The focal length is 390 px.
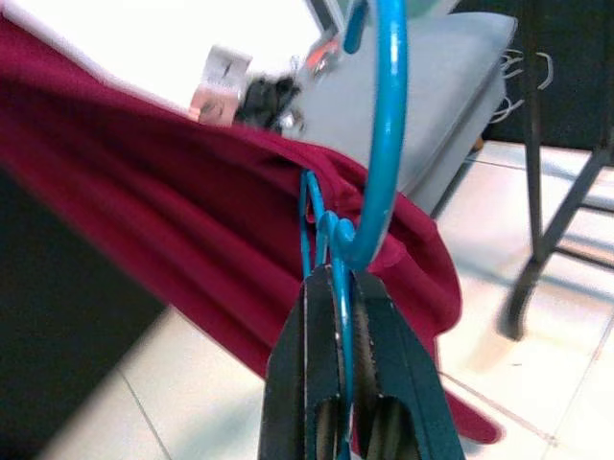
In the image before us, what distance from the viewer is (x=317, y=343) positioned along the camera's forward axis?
73 mm

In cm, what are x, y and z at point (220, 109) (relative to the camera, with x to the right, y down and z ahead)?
(-23.0, -29.7, 99.6)

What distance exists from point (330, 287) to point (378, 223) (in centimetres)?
2.0

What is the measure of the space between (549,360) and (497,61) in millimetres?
631

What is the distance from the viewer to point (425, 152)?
0.754 metres

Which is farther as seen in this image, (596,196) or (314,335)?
(596,196)

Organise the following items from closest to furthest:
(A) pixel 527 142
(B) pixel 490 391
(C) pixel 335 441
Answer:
1. (C) pixel 335 441
2. (A) pixel 527 142
3. (B) pixel 490 391

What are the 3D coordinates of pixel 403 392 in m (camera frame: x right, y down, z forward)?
(0.016, 0.028, 0.066)

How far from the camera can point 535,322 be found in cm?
78.4

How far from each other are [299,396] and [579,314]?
0.883 metres

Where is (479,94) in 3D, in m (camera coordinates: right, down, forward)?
(0.376, -0.290, 0.859)

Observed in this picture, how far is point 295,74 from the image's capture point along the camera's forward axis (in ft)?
3.673

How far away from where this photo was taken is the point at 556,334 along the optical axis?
0.754 meters

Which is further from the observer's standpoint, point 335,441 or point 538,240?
point 538,240

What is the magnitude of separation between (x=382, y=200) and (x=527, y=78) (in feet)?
1.625

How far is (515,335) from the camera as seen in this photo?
2.492ft

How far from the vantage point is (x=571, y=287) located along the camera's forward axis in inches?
31.19

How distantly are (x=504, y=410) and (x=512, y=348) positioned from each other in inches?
4.78

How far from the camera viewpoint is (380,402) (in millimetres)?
65

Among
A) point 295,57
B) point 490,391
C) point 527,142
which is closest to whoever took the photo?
point 527,142

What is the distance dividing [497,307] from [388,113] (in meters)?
0.889

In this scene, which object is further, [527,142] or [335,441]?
[527,142]

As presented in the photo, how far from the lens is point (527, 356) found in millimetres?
757
